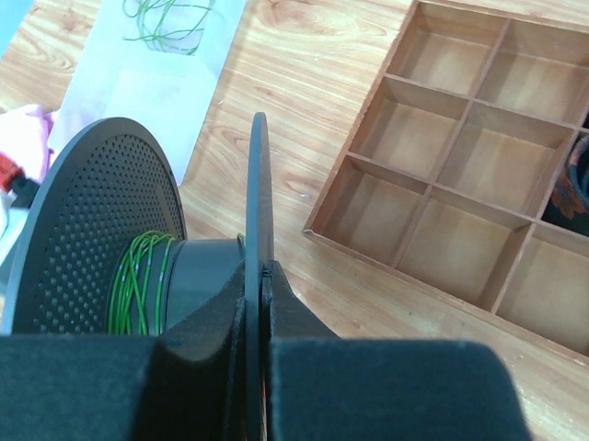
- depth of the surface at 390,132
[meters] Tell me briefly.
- From the lens, the surface at 390,132 is about 0.415 meters away.
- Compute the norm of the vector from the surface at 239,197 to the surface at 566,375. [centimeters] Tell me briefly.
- The straight-line distance between the surface at 239,197 and the surface at 566,375 is 34.8 centimeters.
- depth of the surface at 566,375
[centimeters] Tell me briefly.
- The depth of the surface at 566,375 is 33.7 centimeters.
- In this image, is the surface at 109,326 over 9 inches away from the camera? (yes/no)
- No.
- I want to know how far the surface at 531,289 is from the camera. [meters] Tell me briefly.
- In this image, the depth of the surface at 531,289 is roughly 0.353 meters.
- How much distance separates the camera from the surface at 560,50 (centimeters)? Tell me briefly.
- The surface at 560,50 appears at a camera distance of 36.9 centimeters.
